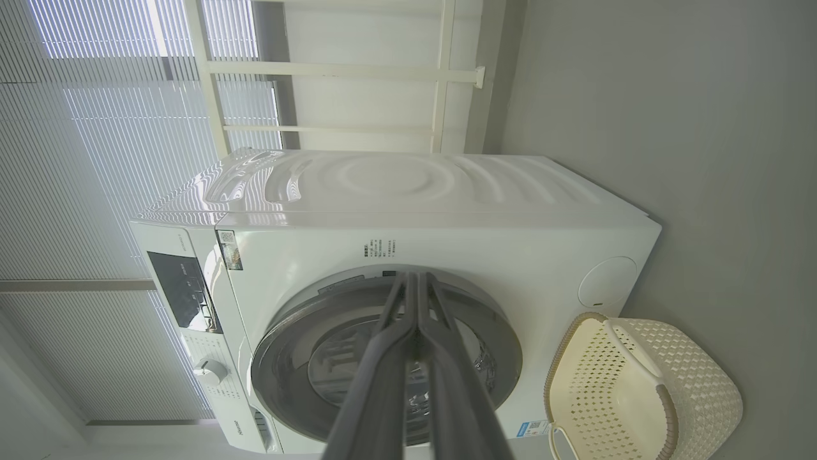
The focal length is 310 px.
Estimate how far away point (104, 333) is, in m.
1.857
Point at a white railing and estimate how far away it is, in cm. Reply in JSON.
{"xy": [211, 68], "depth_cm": 116.0}
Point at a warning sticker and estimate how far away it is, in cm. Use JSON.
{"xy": [378, 248], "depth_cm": 48.0}
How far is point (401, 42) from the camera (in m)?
1.222
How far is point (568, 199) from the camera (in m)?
0.595
